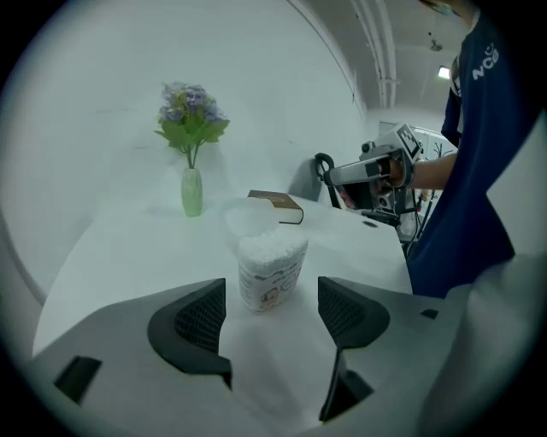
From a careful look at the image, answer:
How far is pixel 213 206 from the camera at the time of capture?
16.70 inches

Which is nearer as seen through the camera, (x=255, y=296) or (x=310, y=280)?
(x=255, y=296)

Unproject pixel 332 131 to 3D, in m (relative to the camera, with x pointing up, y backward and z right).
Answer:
(0.812, -1.026, 0.538)

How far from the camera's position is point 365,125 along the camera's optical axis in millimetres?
1977

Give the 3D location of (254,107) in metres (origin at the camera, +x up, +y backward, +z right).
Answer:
(0.479, -0.458, -0.090)

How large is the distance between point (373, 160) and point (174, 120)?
35.3cm

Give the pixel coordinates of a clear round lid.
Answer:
(247, 217)

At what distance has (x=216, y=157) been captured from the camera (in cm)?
43.2

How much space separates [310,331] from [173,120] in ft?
1.263

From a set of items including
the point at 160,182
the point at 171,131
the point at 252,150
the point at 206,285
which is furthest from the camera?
the point at 252,150

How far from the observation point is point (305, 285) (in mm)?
161

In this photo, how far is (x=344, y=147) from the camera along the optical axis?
4.454 ft

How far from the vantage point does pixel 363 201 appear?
0.213 metres

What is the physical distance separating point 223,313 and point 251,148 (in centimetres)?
59.2

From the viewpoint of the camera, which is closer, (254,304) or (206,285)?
(206,285)

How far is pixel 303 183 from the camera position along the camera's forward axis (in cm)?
92.3

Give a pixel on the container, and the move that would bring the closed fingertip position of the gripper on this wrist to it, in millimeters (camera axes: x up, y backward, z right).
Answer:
[271,270], offset (12, 14, -11)

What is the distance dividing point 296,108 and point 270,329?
93.3 cm

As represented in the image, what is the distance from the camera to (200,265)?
0.565ft
